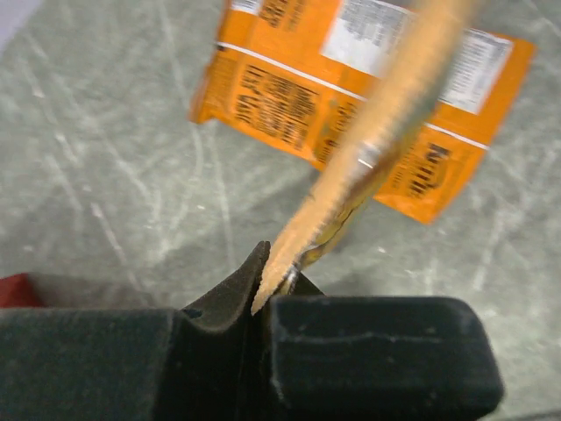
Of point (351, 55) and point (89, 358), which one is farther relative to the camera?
point (351, 55)

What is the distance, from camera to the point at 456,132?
0.305 metres

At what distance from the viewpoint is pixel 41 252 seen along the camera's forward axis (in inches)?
21.80

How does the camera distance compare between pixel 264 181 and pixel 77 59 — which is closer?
pixel 264 181

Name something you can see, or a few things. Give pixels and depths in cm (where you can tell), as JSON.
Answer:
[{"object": "gold snack packet", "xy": [394, 88]}, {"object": "orange packet", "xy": [272, 92], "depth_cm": 33.4}]

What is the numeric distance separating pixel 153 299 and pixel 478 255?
414 millimetres

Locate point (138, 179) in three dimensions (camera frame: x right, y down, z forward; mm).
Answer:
(-198, -38, 460)

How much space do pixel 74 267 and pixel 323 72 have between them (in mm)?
478

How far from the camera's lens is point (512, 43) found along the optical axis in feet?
0.951

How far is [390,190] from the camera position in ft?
1.060

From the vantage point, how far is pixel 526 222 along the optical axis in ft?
1.034

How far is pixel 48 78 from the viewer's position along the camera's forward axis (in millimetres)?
484

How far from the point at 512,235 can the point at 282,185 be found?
0.233 meters

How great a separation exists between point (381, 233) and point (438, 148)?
103mm

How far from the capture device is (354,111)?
12.41 inches

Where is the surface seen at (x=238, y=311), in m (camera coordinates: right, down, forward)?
(-0.010, 0.022, 0.074)

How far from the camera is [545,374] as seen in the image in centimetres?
33.2

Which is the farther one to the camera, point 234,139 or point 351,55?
point 234,139
